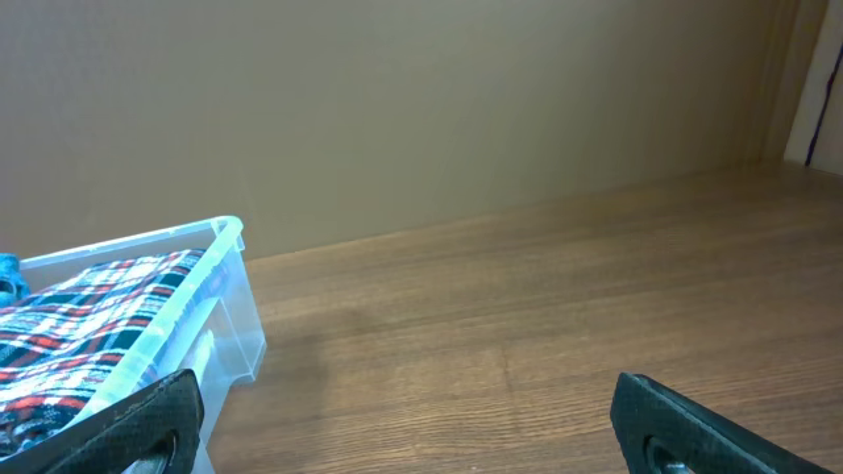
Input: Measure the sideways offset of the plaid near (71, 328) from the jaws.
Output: Left 24.0 cm
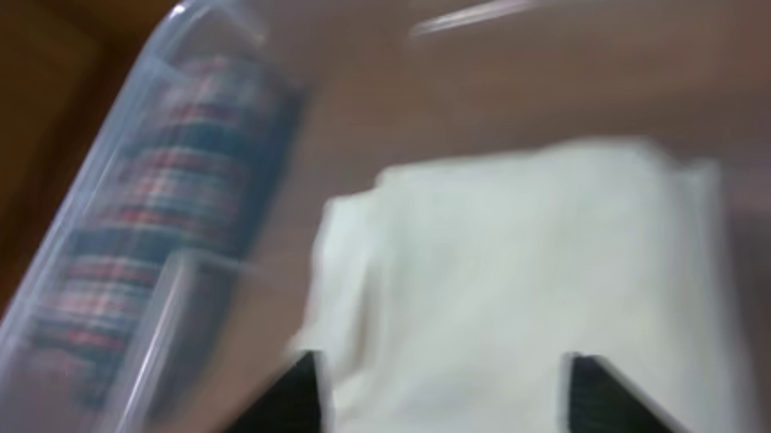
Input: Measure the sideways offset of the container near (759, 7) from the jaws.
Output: Right 12.9 cm
